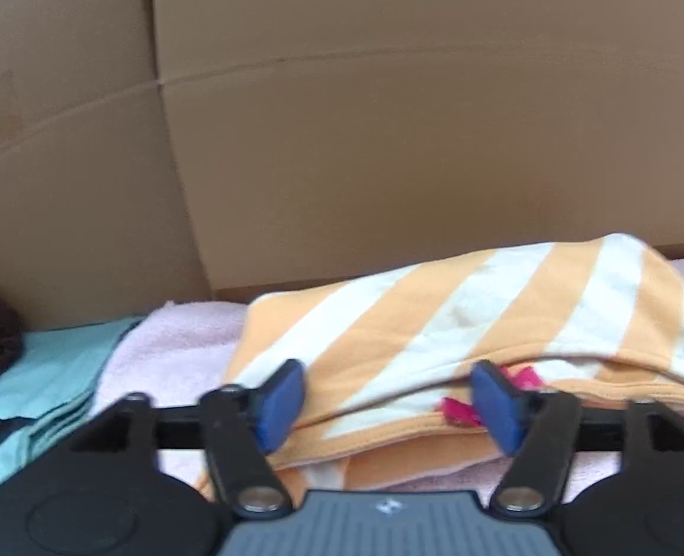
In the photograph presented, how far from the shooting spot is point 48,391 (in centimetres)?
24.5

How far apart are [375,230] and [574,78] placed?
14.4cm

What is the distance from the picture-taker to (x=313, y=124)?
0.224 m

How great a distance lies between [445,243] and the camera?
10.14 inches

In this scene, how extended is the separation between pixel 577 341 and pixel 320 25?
190 mm

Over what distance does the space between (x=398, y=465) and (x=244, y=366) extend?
70mm

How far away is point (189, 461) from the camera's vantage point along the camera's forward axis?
17.7cm

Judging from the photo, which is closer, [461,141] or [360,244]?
[461,141]

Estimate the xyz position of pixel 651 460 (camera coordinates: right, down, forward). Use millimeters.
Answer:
(52, 33, 58)

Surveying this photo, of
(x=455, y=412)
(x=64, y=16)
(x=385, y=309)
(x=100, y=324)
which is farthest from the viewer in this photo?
(x=100, y=324)

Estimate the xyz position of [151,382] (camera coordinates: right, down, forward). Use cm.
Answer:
(-11.0, 5.9, 23.2)

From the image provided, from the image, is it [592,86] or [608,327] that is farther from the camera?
[592,86]

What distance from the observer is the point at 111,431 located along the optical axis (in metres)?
0.084

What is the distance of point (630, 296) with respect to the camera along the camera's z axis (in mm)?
171

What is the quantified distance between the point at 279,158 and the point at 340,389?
5.32 inches

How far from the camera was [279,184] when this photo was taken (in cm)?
24.3

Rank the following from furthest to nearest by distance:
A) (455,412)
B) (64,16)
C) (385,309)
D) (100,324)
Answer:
1. (100,324)
2. (64,16)
3. (385,309)
4. (455,412)

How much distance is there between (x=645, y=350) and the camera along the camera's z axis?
14.7 centimetres

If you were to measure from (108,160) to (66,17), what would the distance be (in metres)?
0.107

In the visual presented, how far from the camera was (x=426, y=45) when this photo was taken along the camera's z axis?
199 millimetres

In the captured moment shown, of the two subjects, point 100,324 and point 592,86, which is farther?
point 100,324

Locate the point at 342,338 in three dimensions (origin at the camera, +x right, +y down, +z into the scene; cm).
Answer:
(0.0, 2.4, 17.2)

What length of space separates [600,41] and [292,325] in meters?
0.218
